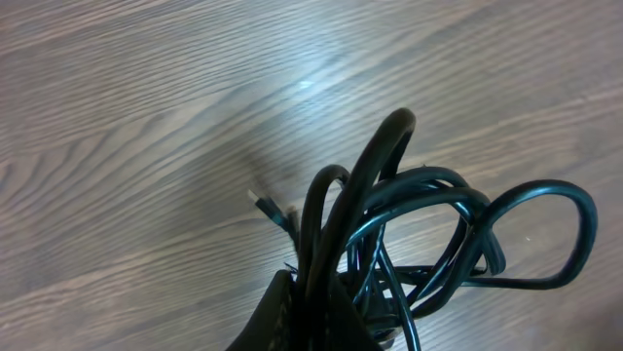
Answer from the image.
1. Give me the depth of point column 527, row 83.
33.7 cm
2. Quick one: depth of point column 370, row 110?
32.3 cm
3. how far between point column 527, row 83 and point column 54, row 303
54.2 cm
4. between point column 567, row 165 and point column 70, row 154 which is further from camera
Point column 567, row 165
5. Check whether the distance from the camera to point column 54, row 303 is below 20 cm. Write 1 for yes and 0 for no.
0
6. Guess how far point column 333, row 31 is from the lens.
30.7 cm
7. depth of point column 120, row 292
32.1 cm
